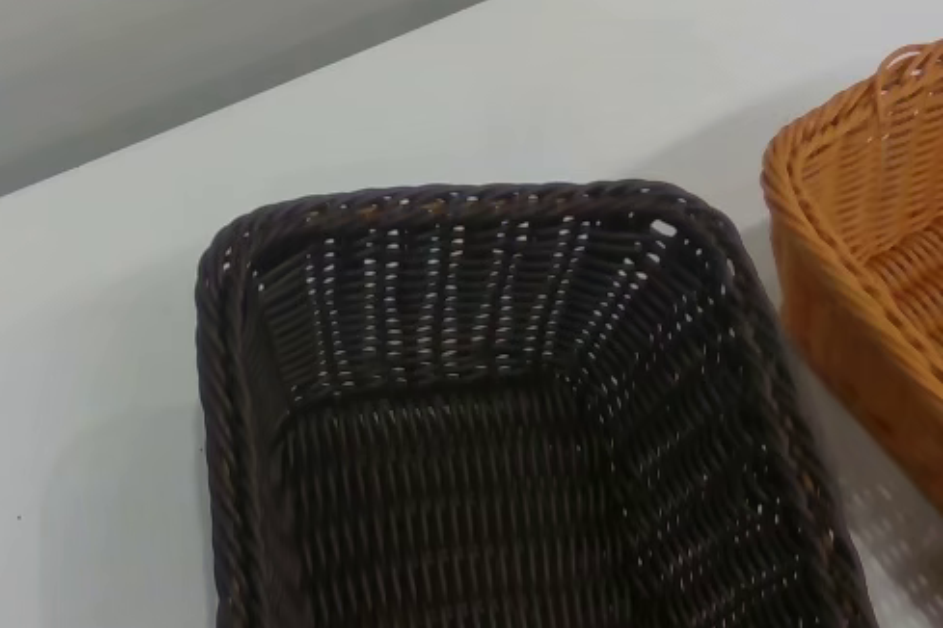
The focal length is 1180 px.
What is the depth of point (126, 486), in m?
0.507
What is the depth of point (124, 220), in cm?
57.9
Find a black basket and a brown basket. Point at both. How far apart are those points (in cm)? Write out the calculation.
Black basket: pixel (481, 465), depth: about 49.9 cm
Brown basket: pixel (868, 234), depth: about 53.4 cm
Gap in the image plane: about 20.5 cm
Depth gap = 53.4 - 49.9 = 3.5 cm
Straight-line distance = sqrt(gap in the image plane^2 + depth gap^2) = sqrt(20.5^2 + 3.5^2) = 20.8 cm
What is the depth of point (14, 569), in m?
0.488
